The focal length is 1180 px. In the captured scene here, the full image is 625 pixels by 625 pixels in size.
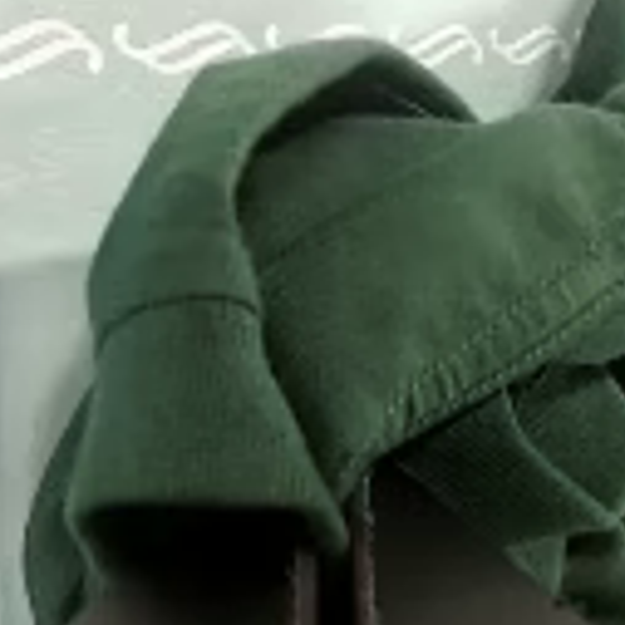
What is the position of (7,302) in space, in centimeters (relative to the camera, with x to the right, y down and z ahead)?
(-5.1, -0.2, 19.8)

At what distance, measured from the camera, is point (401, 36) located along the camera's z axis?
256 millimetres

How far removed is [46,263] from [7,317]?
11 mm

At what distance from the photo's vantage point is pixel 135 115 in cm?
21.1

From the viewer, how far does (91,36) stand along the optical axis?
0.662 ft

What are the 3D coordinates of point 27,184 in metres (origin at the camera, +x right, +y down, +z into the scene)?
(-0.047, -0.021, 0.197)

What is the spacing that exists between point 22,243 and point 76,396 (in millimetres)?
30

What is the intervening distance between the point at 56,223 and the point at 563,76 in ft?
0.499

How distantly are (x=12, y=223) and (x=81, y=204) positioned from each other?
0.045 ft

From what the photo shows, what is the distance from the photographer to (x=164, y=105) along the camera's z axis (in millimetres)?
215

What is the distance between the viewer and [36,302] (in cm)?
20.1

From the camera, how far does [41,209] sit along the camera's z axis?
0.200m

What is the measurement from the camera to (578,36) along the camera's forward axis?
30.1 centimetres

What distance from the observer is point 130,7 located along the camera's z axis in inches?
8.11

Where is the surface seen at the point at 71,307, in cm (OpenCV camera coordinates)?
(-4.2, -0.1, 20.6)

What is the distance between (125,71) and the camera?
0.208 metres
